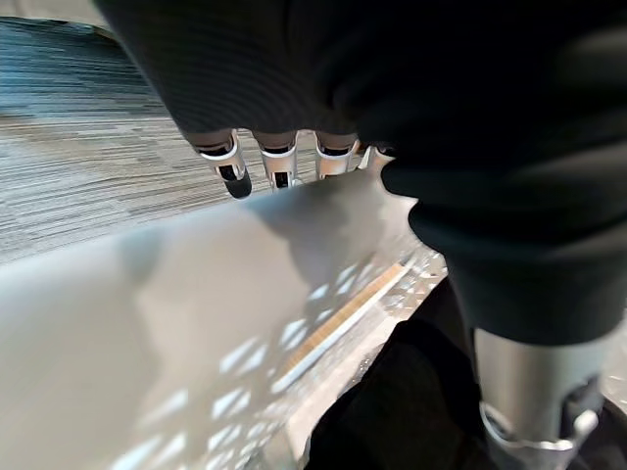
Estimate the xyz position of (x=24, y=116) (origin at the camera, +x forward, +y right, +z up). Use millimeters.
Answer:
(819, -796, 372)

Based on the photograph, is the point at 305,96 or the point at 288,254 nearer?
the point at 305,96

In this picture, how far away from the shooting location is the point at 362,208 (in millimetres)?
121

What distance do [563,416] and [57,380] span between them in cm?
11.4

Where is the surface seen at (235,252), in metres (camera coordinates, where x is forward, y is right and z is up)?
(0.088, -0.024, 0.000)

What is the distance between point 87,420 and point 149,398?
0.50 inches

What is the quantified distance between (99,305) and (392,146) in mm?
70

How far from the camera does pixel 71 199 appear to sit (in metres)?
0.729

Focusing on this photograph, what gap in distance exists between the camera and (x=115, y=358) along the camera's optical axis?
0.069 metres

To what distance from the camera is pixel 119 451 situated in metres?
0.078

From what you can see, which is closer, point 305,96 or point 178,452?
point 305,96

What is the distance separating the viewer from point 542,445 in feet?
0.266

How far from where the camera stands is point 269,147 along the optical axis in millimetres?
134

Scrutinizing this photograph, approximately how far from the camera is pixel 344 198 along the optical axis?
11.4cm

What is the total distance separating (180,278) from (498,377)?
8.2cm

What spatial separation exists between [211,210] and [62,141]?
1.018 metres

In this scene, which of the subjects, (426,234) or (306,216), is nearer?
(426,234)

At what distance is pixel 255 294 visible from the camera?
95 millimetres

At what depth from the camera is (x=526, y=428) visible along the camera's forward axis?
0.256 ft

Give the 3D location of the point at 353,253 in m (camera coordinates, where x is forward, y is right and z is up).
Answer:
(0.129, 0.014, 0.000)
